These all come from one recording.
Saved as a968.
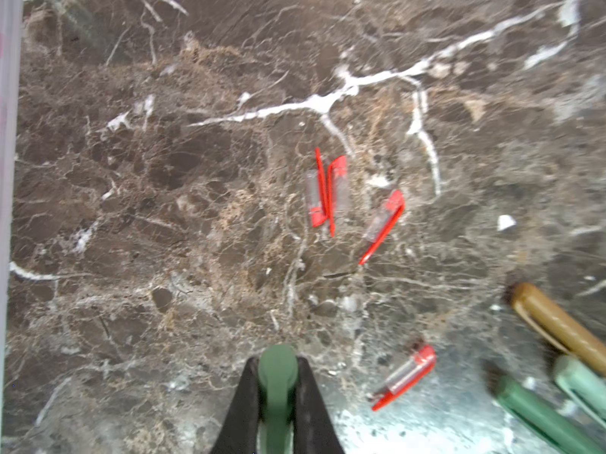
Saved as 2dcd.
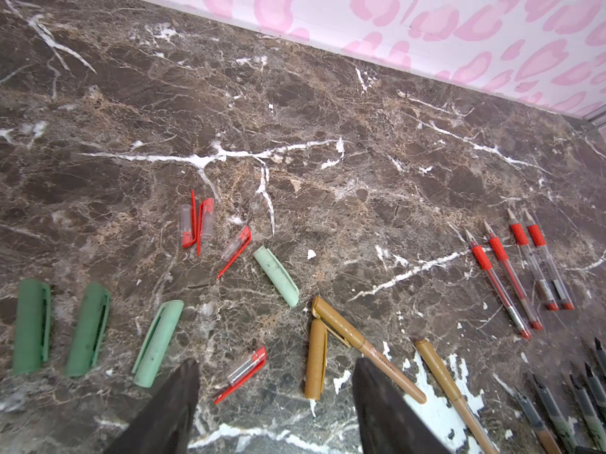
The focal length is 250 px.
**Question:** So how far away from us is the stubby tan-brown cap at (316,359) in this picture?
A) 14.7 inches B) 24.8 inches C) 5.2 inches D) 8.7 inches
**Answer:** D

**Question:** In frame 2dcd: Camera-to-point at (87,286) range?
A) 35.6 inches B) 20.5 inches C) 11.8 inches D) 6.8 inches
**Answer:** D

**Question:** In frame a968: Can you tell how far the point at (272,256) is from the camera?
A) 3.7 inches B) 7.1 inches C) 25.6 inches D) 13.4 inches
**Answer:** B

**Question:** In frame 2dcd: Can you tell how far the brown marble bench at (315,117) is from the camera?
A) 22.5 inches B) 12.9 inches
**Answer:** B

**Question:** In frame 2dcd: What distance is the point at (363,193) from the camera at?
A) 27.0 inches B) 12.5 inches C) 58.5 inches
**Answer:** B

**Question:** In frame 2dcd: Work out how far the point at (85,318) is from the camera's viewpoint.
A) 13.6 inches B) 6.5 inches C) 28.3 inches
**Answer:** B

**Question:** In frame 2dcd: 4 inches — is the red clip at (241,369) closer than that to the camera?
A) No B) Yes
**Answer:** A

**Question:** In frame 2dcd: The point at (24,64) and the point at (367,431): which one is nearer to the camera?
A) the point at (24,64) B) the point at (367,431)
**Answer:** B

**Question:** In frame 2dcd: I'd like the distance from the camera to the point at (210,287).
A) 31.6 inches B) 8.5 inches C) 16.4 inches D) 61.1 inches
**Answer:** B

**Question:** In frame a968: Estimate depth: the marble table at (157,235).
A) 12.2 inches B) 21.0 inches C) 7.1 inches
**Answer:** C

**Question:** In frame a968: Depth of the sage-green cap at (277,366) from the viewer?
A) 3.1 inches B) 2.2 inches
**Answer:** A

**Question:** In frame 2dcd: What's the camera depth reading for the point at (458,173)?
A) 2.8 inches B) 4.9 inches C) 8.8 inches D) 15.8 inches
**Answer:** D

